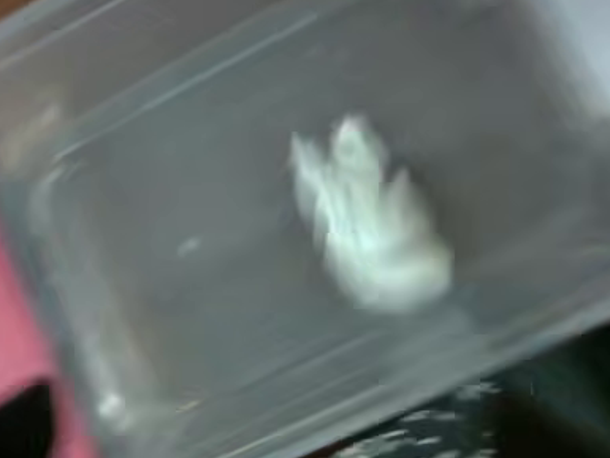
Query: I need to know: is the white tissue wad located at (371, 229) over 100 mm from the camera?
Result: Yes
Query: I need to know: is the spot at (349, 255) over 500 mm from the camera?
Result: No
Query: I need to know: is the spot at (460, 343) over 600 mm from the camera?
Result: No
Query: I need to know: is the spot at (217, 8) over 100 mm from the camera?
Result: Yes
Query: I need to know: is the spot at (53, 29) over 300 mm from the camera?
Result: No
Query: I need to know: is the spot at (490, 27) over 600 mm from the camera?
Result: No
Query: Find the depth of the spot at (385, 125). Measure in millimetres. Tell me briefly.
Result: The range from the camera to the spot at (385, 125) is 271 mm.
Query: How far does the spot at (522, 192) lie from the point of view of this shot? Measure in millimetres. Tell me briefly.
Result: The range from the camera to the spot at (522, 192) is 266 mm.
